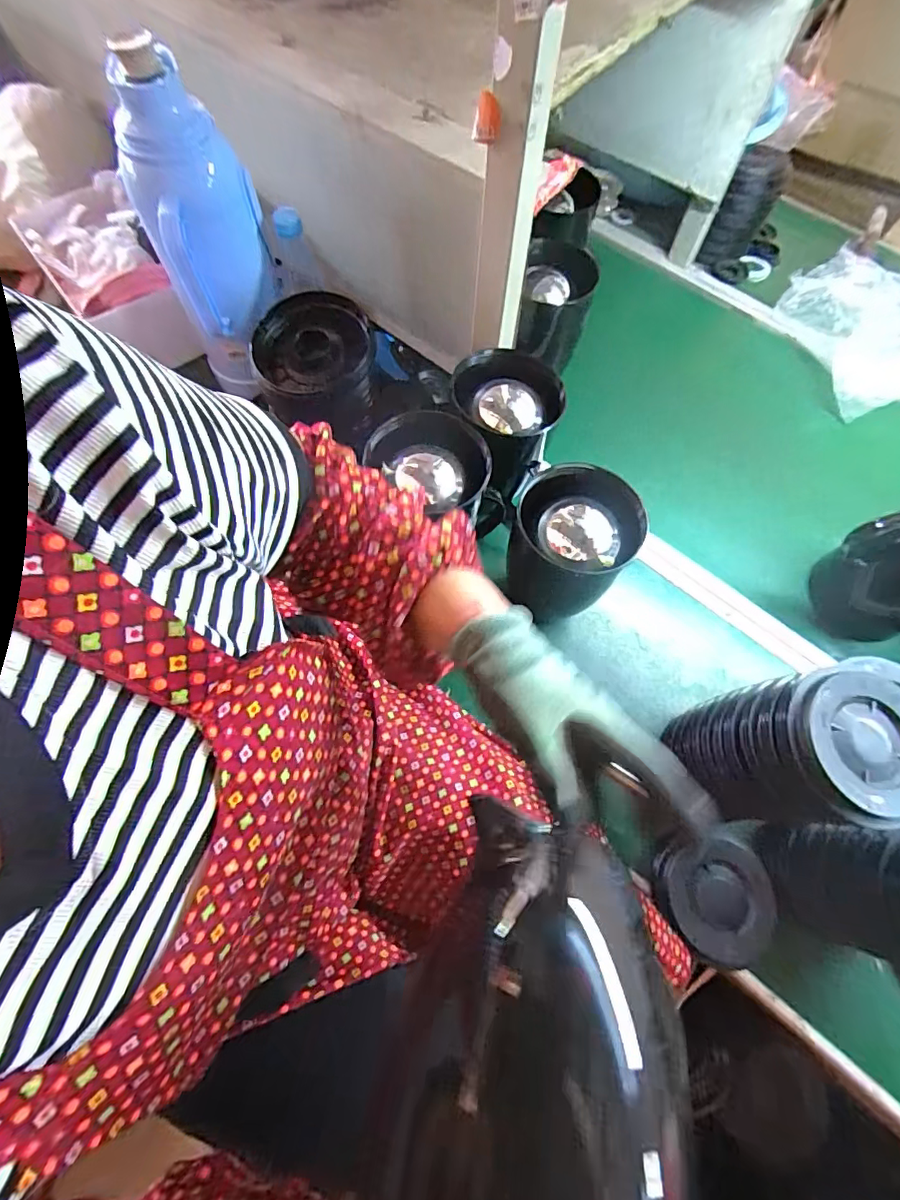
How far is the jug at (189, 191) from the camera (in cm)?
59.1
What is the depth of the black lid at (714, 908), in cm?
52.4
